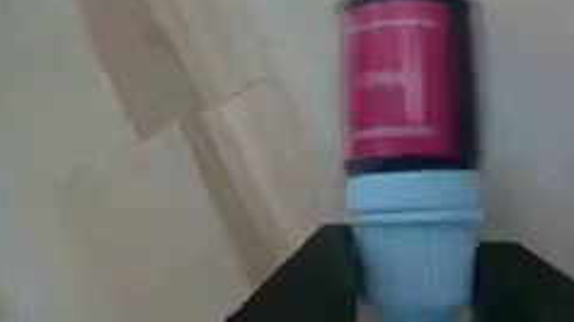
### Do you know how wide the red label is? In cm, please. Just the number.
1.3

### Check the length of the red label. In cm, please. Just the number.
2.0

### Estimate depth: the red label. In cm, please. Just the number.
9.9

